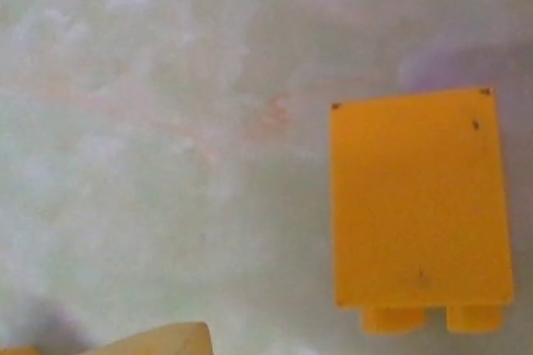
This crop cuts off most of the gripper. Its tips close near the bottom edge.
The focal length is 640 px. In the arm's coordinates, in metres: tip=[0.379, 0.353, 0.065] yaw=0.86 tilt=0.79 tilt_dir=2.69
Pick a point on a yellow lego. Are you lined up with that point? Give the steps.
Yellow lego: pixel (421, 203)
Where the gripper would land if lowered straight down: (411, 338)
Offset right in the picture ≈ 0.006 m
Offset up in the picture ≈ 0.024 m
Picture right, in the arm's axes = (cos(yaw), sin(yaw)) = (cos(0.86), sin(0.86)) = (0.652, 0.758)
Picture up, in the arm's axes = (-sin(yaw), cos(yaw)) = (-0.758, 0.652)
Move = offset right × picture right + offset up × picture up = 0.006 × (0.652, 0.758) + 0.024 × (-0.758, 0.652) = (-0.014, 0.020) m
Target = tip + move = (0.379, 0.353) + (-0.014, 0.020) = (0.365, 0.373) m
Distance to move = √((-0.014)² + 0.020²) = 0.024 m
Lined up (within 0.02 m)? 0.024 ≥ 0.02, so no
